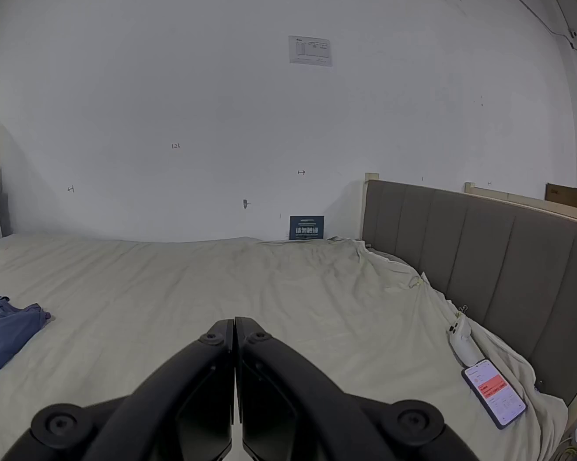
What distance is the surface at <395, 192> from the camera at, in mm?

919 millimetres

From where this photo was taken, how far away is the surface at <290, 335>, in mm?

510 millimetres

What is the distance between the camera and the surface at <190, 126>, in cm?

103.6 centimetres

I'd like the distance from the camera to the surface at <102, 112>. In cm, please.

91.7 centimetres

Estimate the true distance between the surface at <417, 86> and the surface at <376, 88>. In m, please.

0.306 metres

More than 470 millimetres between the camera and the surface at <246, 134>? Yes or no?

yes

